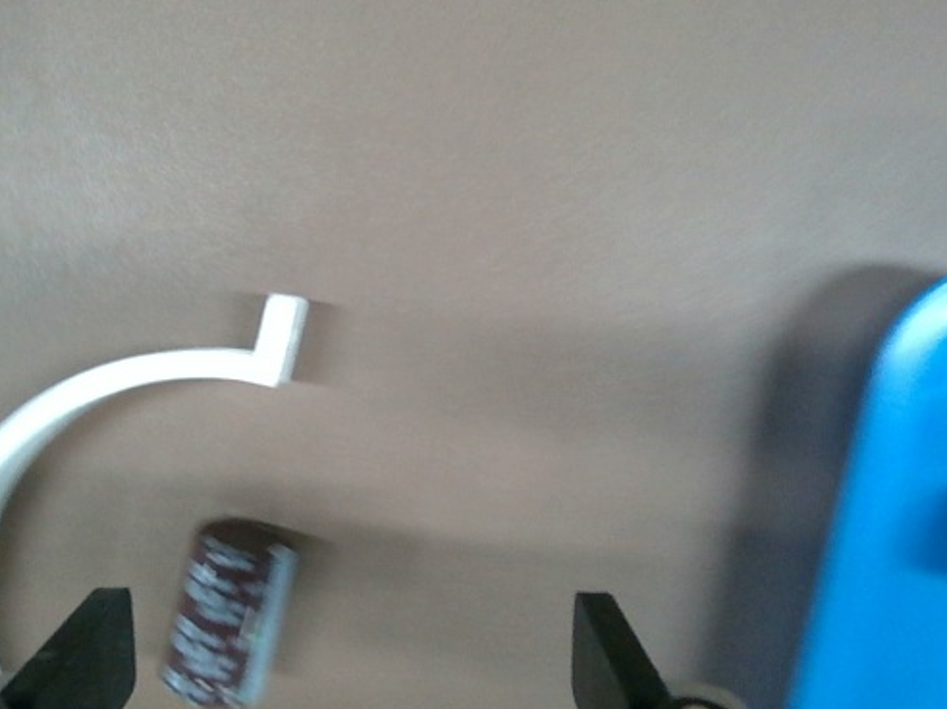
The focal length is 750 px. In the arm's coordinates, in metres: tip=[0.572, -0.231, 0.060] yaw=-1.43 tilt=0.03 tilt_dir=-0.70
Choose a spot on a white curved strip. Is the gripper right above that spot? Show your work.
White curved strip: pixel (29, 457)
Spot straight below the gripper: (362, 531)
Gap right in the picture: about -0.101 m
Gap up in the picture: about 0.027 m
Picture right, in the arm's axes = (cos(yaw), sin(yaw)) = (cos(-1.43), sin(-1.43)) = (0.140, -0.990)
Picture up, in the arm's axes = (-sin(yaw), cos(yaw)) = (0.990, 0.140)
Move = gap right * picture right + gap up * picture up = -0.101 * (0.140, -0.990) + 0.027 * (0.990, 0.140) = (0.013, 0.104) m
Target = tip + move = (0.572, -0.231) + (0.013, 0.104) = (0.585, -0.127) m
Length of the move = sqrt(0.013^2 + 0.104^2) = 0.105 m
Lined up (within 0.02 m)? 0.105 >= 0.02, so no
